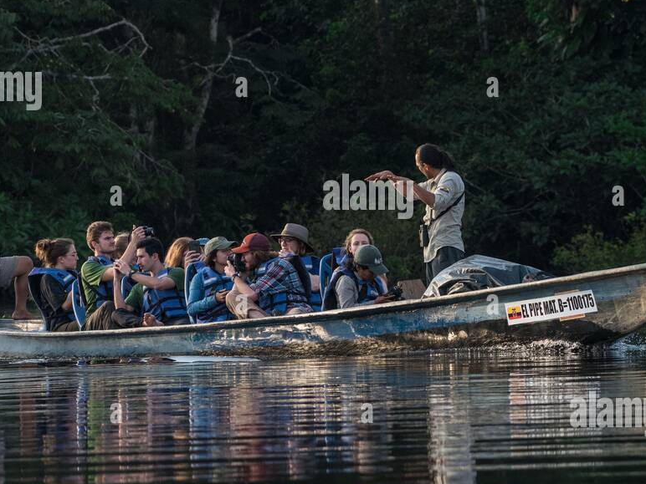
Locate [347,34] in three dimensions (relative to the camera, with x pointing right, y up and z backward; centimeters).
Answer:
(57, 482, -4364)

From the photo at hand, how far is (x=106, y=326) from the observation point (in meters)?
17.4

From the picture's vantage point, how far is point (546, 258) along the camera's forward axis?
1619 inches

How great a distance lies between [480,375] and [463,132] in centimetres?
2815

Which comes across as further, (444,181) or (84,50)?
(84,50)

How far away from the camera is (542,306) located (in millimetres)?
14722

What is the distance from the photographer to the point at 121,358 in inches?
666

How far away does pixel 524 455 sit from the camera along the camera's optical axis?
28.9 feet

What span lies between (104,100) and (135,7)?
6425mm

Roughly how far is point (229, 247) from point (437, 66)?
89.5 feet

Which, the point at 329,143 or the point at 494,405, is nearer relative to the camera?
the point at 494,405

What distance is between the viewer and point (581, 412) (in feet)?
34.8

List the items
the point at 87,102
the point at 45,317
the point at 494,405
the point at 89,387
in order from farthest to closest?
the point at 87,102 > the point at 45,317 > the point at 89,387 > the point at 494,405

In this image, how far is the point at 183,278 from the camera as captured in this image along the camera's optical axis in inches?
694

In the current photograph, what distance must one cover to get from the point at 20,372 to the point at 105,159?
57.1 ft

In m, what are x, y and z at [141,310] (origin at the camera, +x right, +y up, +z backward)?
(-1.70, -0.65, -17.74)

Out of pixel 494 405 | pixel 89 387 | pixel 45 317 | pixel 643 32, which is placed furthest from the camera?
pixel 643 32

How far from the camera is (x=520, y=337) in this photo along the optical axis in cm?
1492

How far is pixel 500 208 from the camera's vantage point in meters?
40.0

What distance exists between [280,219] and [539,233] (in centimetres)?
693

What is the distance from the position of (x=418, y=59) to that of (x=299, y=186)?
4123mm

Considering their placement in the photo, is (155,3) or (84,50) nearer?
(84,50)

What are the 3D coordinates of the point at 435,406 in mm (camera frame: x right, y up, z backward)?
(679, -995, -11326)
